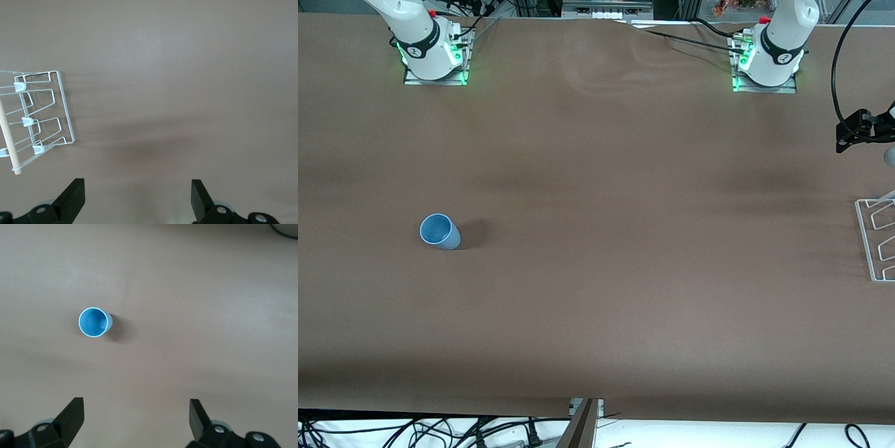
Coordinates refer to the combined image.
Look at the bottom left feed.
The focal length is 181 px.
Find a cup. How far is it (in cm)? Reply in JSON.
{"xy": [95, 322], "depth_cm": 57.0}
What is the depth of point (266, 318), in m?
0.555
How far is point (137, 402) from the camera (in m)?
0.603
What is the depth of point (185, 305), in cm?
55.9
